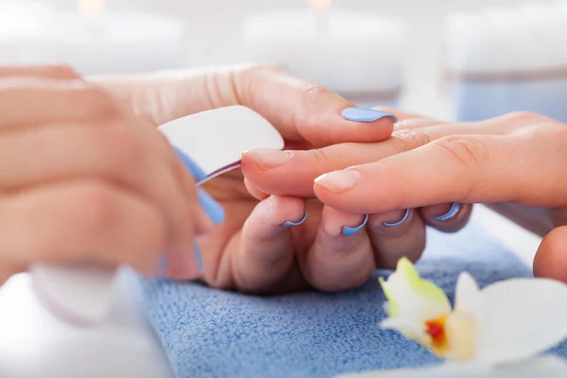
<question>How much is the width of the white nail file at (208, 153) in centimetres? Format: JSON</question>
<answer>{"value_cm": 2.4}</answer>
<question>Work out how far the white nail file at (208, 153) is from the camera's viewpoint. (Unit: centimetres) Format: JSON</question>
<answer>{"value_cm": 33.5}</answer>
<question>what depth is the flower petal at (413, 295) at
(Unit: centimetres) Format: JSON</question>
<answer>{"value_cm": 29.5}</answer>
